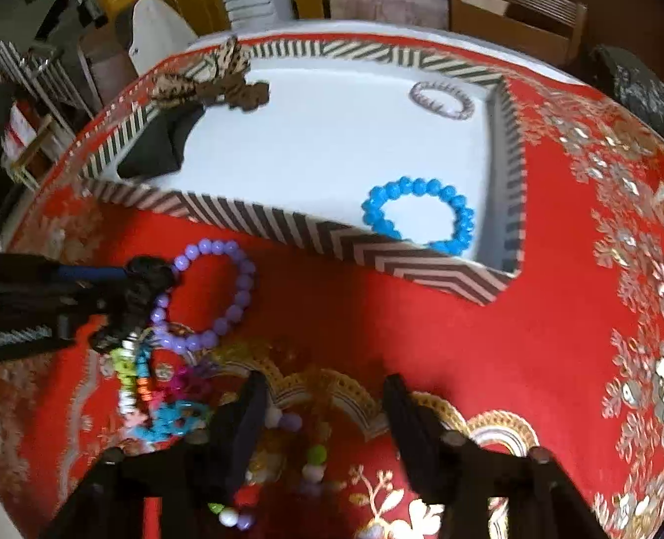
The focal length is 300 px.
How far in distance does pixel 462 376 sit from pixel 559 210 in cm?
14.9

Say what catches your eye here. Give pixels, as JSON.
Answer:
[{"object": "loose multicolored bead strand", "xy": [316, 453]}]

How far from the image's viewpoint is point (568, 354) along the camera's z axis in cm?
12.8

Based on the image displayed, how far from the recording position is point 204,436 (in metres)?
0.07

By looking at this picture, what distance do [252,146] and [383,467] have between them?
22.9 centimetres

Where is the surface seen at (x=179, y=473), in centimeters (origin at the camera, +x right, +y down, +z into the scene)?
(-3.8, 4.9, 5.5)

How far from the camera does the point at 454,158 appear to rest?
7.74 inches

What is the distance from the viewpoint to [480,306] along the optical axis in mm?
146

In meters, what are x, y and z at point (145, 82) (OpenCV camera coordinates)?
(-0.310, -0.333, 0.369)

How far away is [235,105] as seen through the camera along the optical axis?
247 mm

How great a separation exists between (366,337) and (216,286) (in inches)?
3.43

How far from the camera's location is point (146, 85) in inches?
14.10

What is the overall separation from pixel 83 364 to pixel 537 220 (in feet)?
1.07

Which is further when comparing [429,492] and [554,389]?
[554,389]

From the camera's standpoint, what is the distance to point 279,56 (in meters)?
0.28

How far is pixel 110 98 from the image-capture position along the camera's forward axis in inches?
29.83

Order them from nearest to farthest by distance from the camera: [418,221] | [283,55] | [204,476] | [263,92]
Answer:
[204,476] < [418,221] < [263,92] < [283,55]

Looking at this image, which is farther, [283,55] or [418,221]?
[283,55]
